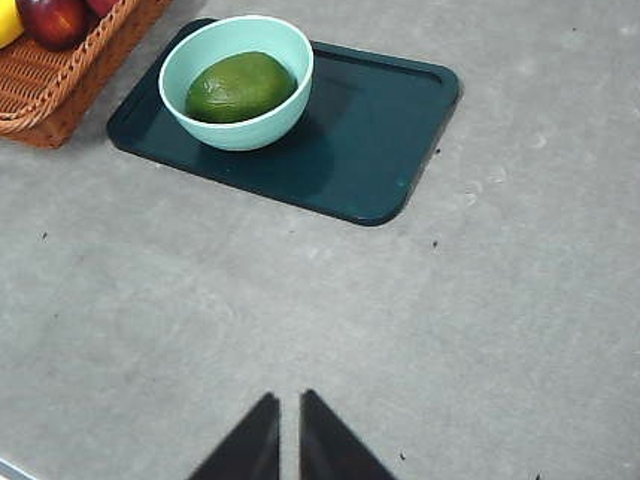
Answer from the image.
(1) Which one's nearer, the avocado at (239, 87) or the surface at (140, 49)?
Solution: The avocado at (239, 87)
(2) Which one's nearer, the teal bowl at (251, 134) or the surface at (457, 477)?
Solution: The surface at (457, 477)
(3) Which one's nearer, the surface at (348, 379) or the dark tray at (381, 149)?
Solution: The surface at (348, 379)
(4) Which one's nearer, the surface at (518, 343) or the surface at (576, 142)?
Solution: The surface at (518, 343)
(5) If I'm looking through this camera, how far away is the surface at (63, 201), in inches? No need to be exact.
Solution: ~21 inches
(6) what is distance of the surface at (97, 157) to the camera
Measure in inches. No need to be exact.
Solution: ~22 inches
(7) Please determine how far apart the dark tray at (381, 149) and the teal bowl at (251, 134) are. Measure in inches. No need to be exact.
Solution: ~4 inches
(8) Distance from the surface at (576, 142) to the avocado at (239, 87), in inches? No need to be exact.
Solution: ~10 inches
